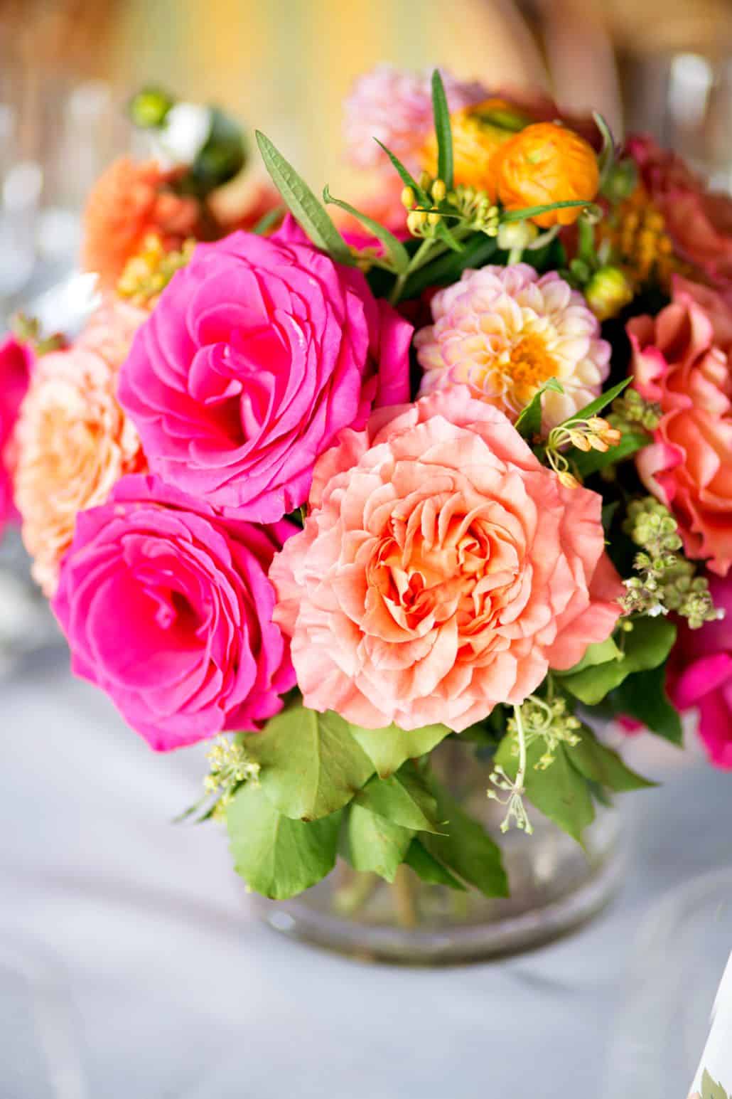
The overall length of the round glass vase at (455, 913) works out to thirteen centimetres.
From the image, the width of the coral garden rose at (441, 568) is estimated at nine centimetres.
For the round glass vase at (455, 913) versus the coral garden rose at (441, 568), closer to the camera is the coral garden rose.
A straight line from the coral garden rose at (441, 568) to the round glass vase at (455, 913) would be seventeen centimetres long.
